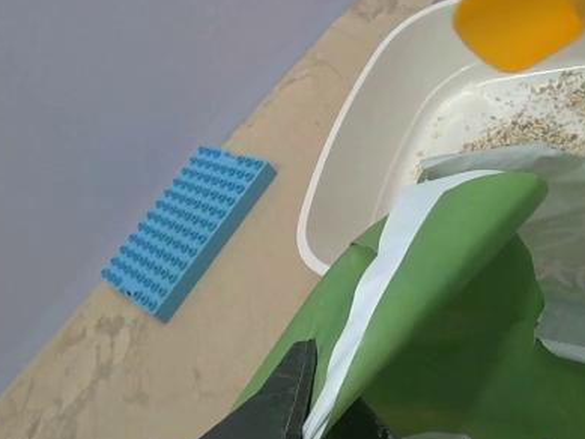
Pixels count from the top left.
The estimated depth of pixel <318, 149> from the camera is 609 millimeters.
The distance from the camera to pixel <483, 194> is 109 millimeters.
The range from the camera to pixel <418, 199> is 118 millimeters.
Of pixel <217, 367> and pixel <417, 263>, the camera is farther from pixel <217, 367>.
The distance separating pixel <483, 194> and pixel <301, 406> is roughly 52 millimeters.
